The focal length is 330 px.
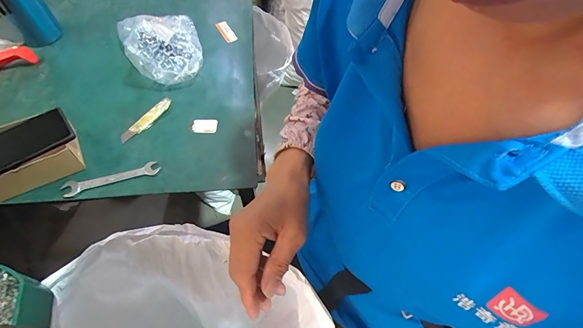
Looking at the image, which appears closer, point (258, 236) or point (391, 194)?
point (391, 194)

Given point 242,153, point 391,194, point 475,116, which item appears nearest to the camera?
point 475,116

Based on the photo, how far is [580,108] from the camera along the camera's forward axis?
136 millimetres

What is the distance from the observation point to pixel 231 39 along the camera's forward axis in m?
0.73

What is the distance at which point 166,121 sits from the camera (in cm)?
59.9

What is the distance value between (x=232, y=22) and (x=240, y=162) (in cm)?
37.3

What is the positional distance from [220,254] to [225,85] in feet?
1.15

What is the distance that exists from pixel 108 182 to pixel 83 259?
141 millimetres

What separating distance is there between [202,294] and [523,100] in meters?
0.45

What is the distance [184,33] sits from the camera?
0.70 metres

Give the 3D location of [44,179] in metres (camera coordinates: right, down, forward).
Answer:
(-0.372, 0.023, 0.496)

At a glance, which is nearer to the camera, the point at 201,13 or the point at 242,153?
the point at 242,153

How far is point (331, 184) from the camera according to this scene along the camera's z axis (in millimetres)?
338

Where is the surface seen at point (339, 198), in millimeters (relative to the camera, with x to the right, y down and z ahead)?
(48, 35, 332)

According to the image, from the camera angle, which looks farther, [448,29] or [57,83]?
[57,83]

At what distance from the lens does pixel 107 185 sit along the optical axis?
512 mm

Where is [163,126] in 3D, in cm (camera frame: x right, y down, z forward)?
(-22.9, -6.7, 59.2)

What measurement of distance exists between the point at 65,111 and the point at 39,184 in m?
0.16

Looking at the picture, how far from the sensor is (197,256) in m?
0.44

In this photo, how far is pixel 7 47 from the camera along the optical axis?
0.66 metres

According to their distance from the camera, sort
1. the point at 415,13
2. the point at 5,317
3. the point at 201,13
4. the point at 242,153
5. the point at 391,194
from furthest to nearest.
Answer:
the point at 201,13 → the point at 242,153 → the point at 5,317 → the point at 391,194 → the point at 415,13

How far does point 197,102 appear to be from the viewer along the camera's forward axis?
0.63 metres

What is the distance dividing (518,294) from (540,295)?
0.58 inches
